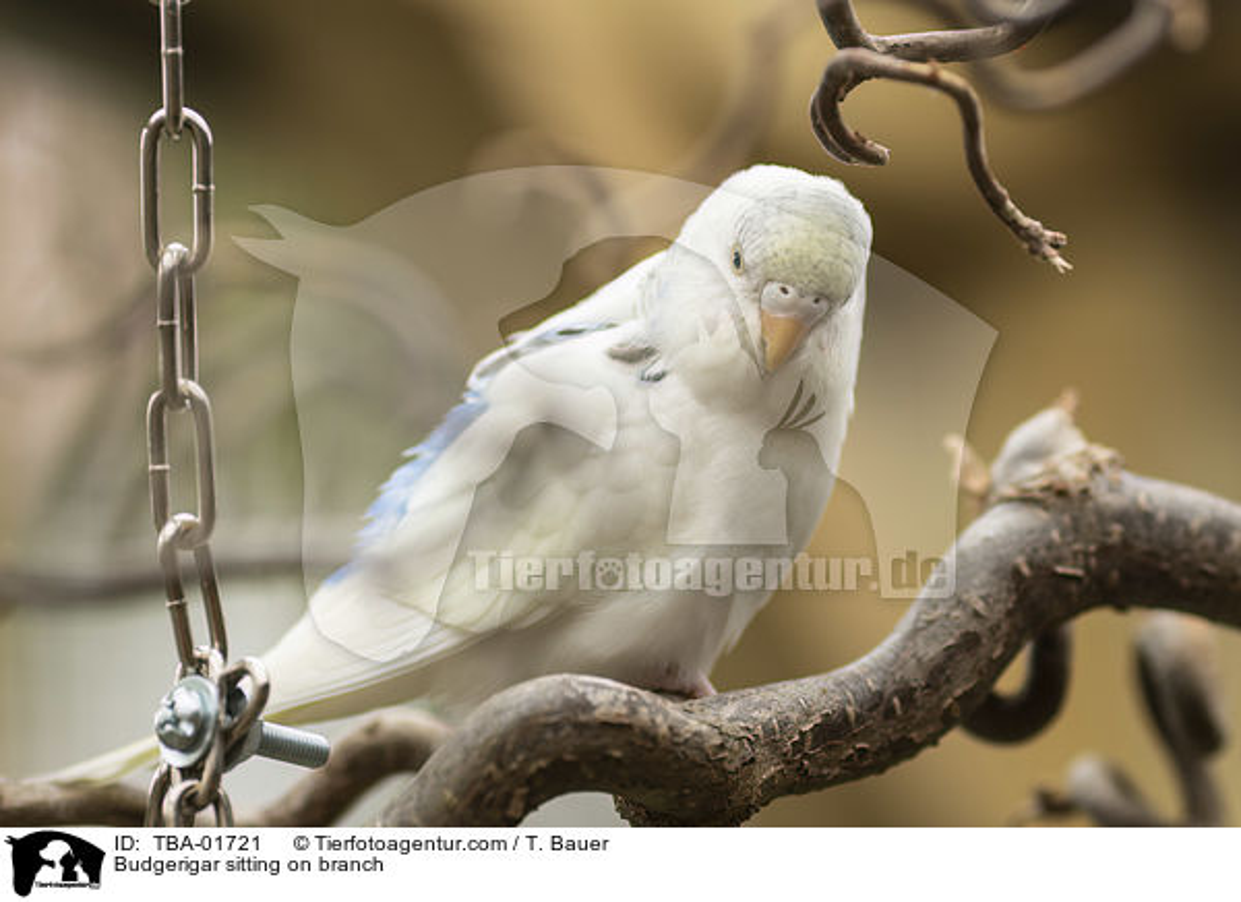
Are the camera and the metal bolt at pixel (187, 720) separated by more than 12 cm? yes
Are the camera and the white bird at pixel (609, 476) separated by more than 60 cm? no
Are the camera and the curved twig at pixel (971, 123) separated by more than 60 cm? no
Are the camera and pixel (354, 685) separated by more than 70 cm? no
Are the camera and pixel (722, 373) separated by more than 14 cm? yes
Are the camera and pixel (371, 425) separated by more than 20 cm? yes
